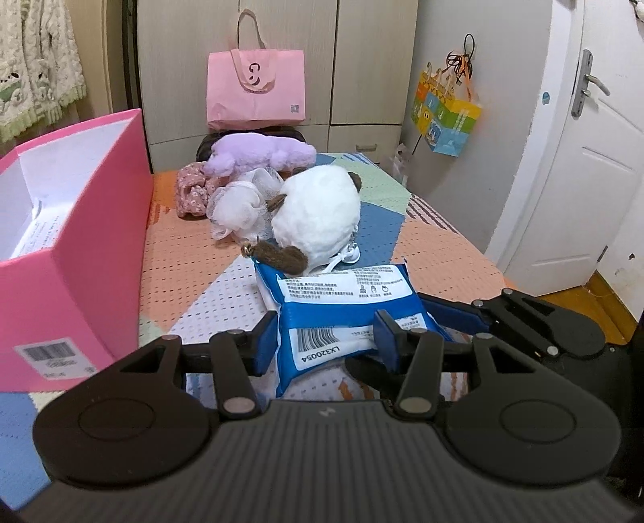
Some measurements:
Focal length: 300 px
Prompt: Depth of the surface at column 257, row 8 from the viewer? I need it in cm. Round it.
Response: 73 cm

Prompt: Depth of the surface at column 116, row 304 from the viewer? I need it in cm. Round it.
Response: 15 cm

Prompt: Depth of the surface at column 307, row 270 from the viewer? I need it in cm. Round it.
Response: 22 cm

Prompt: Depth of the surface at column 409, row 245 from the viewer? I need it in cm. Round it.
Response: 28 cm

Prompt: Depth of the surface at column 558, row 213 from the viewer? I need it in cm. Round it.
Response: 78 cm

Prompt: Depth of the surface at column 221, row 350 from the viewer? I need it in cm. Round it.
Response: 8 cm

